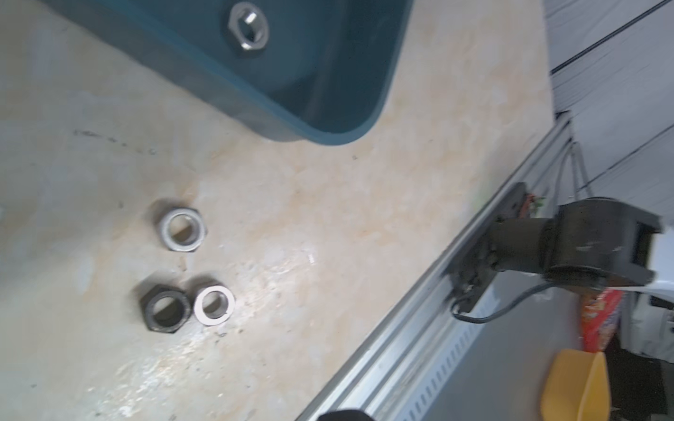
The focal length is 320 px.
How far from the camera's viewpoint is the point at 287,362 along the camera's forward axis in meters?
0.23

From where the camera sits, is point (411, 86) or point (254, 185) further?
point (411, 86)

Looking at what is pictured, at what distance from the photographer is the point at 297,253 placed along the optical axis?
240 millimetres

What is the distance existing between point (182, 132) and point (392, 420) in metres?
0.31

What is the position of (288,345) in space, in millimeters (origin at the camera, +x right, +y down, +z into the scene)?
(-37, 98, 234)

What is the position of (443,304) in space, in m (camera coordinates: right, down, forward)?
(0.124, 0.103, 0.361)

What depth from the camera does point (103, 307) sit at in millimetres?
164

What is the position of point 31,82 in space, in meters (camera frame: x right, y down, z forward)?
(-0.138, -0.053, 0.153)

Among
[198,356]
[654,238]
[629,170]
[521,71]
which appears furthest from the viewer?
[629,170]

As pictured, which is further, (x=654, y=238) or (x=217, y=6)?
(x=654, y=238)

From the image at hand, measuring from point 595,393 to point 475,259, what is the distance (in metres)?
0.54

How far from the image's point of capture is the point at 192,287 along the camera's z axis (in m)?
0.19

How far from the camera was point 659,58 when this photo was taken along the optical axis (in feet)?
1.69

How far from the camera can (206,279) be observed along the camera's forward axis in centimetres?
19.7

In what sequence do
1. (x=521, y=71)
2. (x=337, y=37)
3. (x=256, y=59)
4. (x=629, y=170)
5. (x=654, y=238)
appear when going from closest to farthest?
(x=256, y=59), (x=337, y=37), (x=654, y=238), (x=521, y=71), (x=629, y=170)

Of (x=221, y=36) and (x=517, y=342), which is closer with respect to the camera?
(x=221, y=36)

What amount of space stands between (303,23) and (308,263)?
159 mm

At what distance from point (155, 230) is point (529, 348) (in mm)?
589

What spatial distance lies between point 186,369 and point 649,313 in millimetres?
1517

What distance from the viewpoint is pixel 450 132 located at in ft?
1.19

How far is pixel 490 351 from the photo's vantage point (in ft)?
1.43

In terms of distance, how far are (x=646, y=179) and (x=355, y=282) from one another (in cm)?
66.4

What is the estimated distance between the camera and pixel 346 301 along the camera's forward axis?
27.1cm
